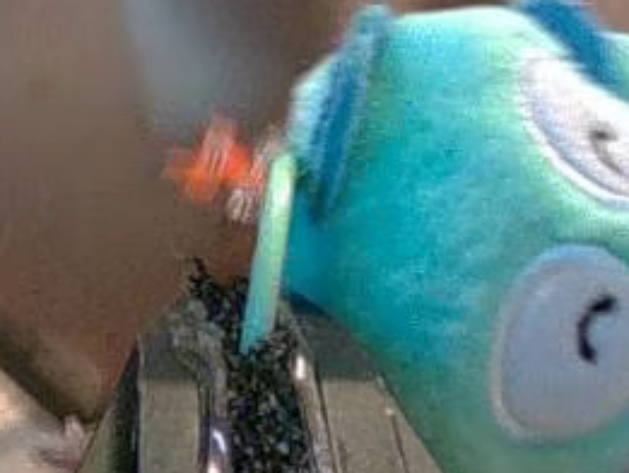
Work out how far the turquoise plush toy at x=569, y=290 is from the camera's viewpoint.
Seen from the camera, the turquoise plush toy at x=569, y=290 lies at a depth of 11.2 cm.
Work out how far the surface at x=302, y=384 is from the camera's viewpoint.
Seen from the camera, the surface at x=302, y=384 lies at a depth of 9.4 cm.
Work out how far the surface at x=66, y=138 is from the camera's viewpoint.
Seen from the camera, the surface at x=66, y=138 lies at a depth of 40.0 cm.
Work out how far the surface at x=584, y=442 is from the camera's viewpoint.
Seen from the camera, the surface at x=584, y=442 lies at a depth of 12.0 cm.
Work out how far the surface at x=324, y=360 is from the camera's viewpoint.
Seen from the camera, the surface at x=324, y=360 lies at a depth of 9.9 cm.
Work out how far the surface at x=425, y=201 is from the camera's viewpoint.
Seen from the camera, the surface at x=425, y=201 lies at a depth of 11.2 cm.
